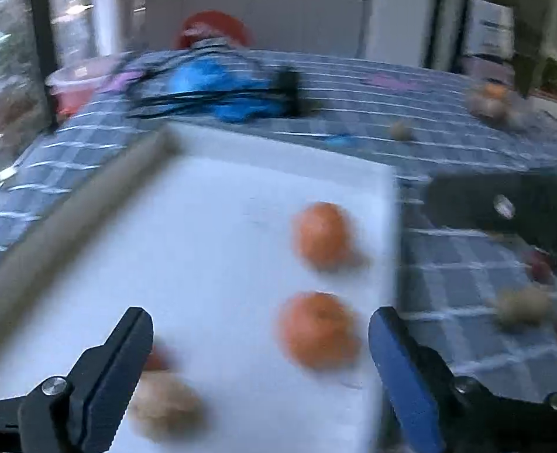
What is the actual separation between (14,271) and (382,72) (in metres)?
0.638

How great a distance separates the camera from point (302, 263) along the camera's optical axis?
22.5 cm

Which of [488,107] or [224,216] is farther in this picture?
[488,107]

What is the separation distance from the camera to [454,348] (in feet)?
0.598

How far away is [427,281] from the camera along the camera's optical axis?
0.222 meters

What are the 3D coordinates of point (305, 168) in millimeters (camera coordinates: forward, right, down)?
(301, 23, -48)

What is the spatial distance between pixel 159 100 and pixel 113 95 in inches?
3.76

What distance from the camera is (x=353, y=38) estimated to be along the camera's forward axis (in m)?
1.517

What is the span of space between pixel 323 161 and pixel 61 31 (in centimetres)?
150.7

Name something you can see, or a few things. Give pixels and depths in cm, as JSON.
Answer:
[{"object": "table", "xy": [474, 148], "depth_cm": 38.9}, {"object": "white tray", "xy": [210, 230], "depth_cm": 24.1}, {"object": "pale fruit", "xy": [167, 406], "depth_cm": 12.5}]

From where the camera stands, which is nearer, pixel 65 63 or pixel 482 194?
pixel 482 194

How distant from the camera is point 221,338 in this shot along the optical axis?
0.178 meters

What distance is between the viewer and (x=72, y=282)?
194 millimetres

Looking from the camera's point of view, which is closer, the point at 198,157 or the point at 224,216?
the point at 224,216

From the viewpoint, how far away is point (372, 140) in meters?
0.374

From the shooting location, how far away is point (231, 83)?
41.8 cm

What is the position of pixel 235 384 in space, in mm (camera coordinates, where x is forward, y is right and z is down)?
(159, -20, 75)

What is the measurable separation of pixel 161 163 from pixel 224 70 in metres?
0.200
